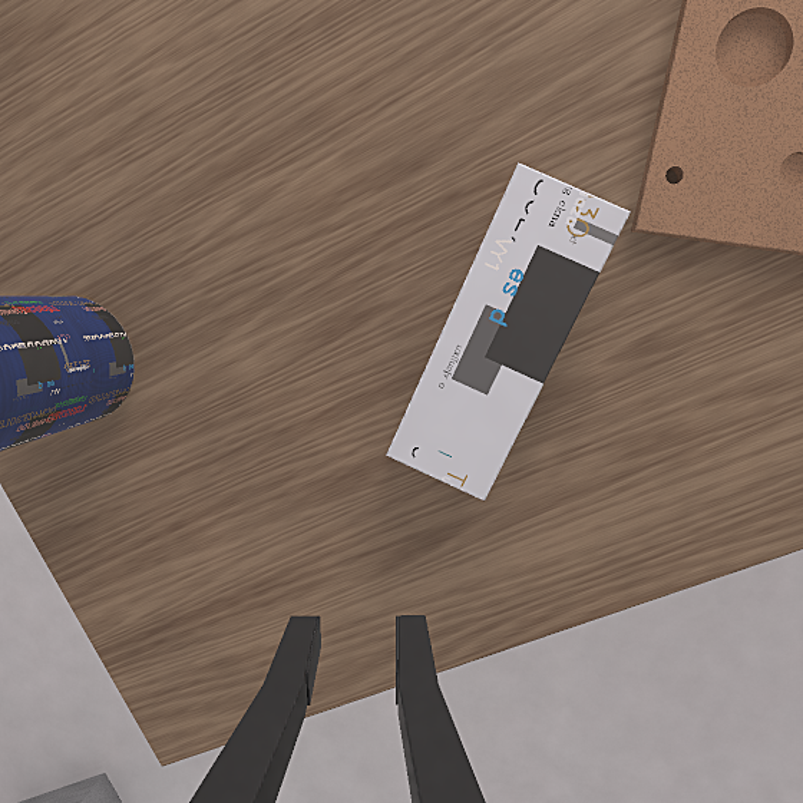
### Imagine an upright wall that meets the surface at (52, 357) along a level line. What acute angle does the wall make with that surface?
Approximately 0 degrees

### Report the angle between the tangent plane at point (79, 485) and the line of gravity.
Approximately 90 degrees

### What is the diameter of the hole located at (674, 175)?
Approximately 8 millimeters

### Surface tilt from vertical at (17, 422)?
Approximately 0 degrees

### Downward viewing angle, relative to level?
Approximately 77 degrees

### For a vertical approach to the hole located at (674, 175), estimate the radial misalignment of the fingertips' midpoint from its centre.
Approximately 196 millimeters

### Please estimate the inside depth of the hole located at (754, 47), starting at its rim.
Approximately 6 millimeters

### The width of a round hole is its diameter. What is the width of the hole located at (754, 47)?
Approximately 33 millimeters

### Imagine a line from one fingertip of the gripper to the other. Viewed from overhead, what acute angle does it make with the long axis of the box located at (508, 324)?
Approximately 66 degrees

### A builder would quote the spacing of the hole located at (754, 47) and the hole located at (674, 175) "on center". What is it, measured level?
Approximately 62 millimeters

